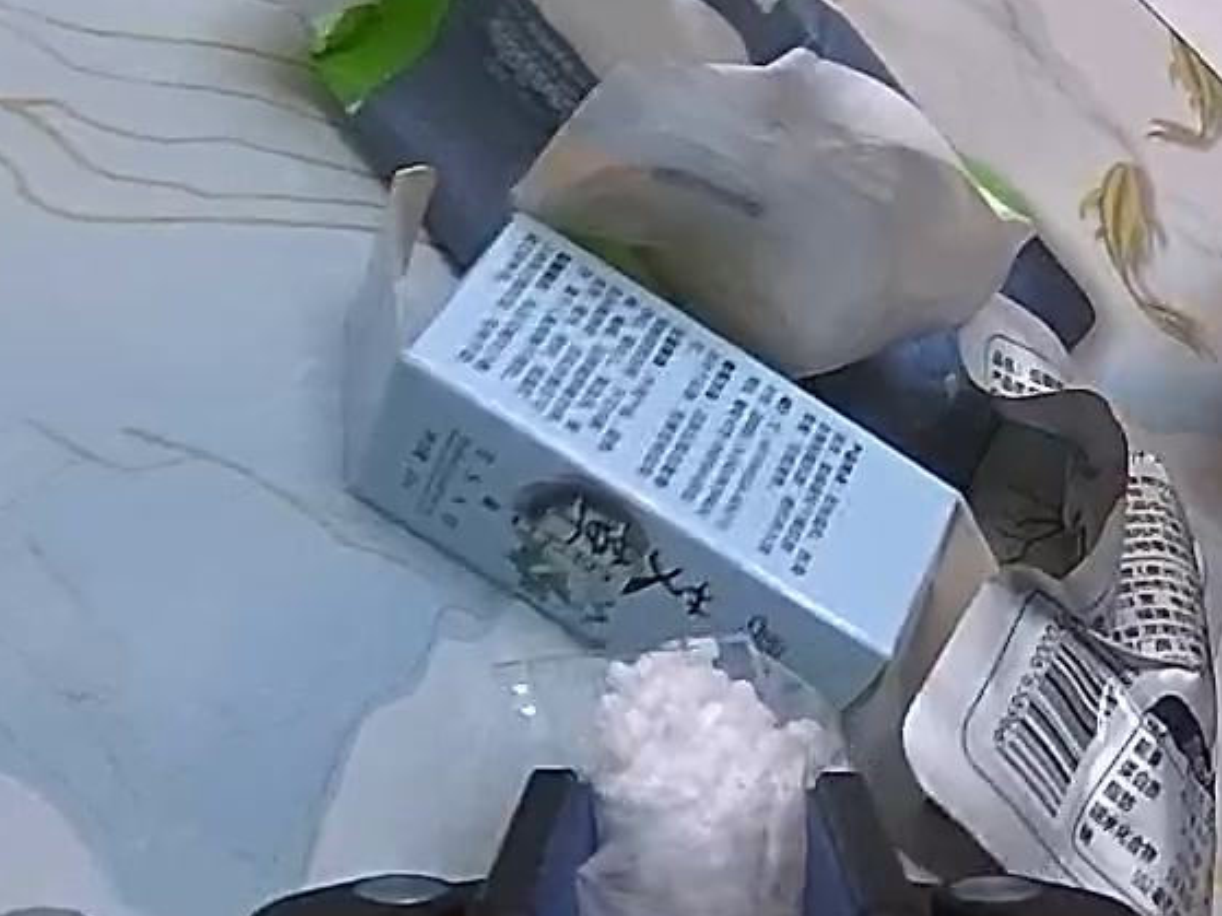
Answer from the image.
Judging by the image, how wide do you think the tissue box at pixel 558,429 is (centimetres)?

4.2 centimetres

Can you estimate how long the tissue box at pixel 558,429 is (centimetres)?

6.9 centimetres

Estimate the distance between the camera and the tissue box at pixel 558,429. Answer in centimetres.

19.6 centimetres

